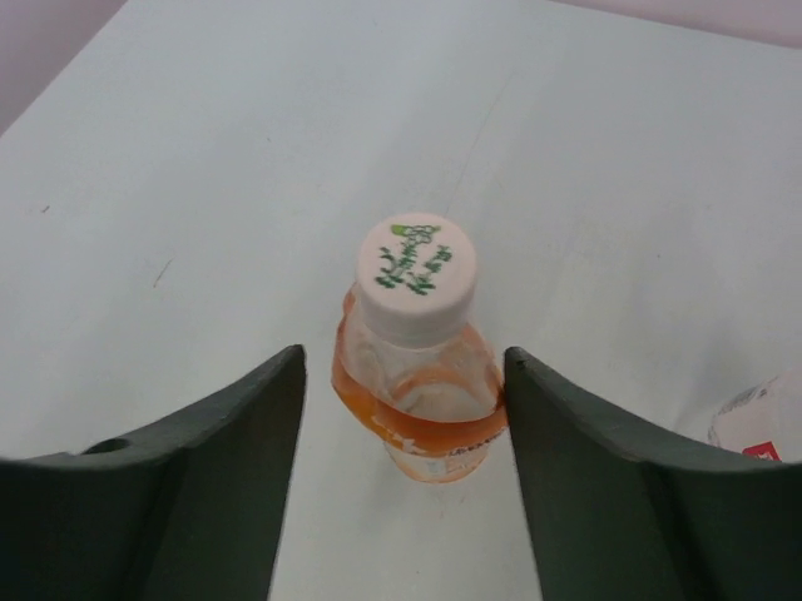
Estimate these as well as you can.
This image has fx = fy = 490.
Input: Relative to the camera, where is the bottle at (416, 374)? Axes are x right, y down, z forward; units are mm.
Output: (3, 20, 138)
